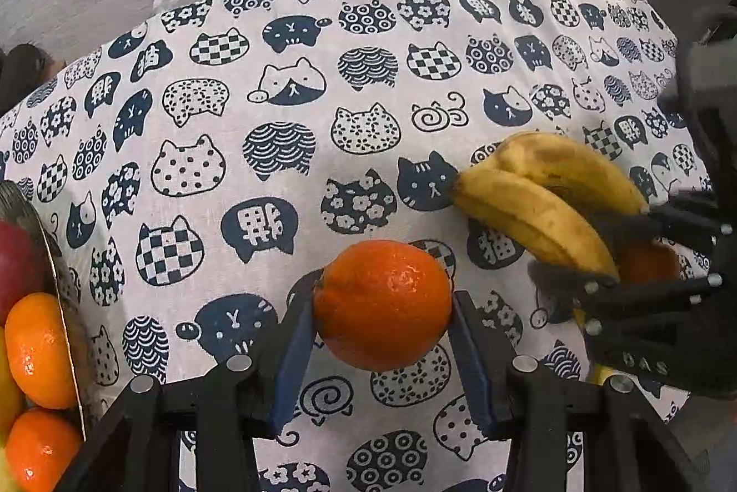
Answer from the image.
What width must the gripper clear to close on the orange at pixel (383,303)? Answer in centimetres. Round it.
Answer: around 4 cm
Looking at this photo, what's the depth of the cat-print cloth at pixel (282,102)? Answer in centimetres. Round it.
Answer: around 19 cm
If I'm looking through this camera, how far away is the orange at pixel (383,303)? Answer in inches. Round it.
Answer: around 4 in
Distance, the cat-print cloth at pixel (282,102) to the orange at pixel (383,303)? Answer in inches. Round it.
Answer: around 6 in
